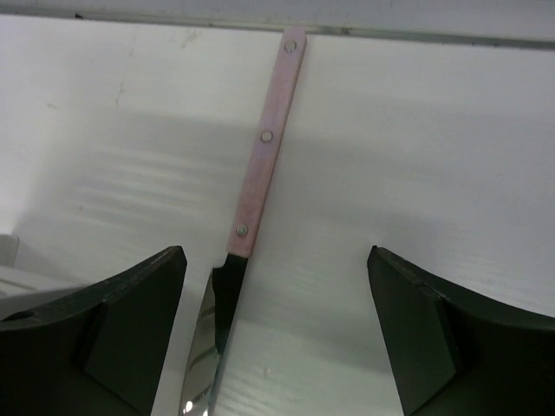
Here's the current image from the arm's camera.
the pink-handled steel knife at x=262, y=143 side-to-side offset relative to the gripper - left 0.6 cm
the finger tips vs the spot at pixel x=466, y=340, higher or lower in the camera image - higher
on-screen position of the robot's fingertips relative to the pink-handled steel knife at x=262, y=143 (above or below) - below
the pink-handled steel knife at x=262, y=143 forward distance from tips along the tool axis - 5.3 cm
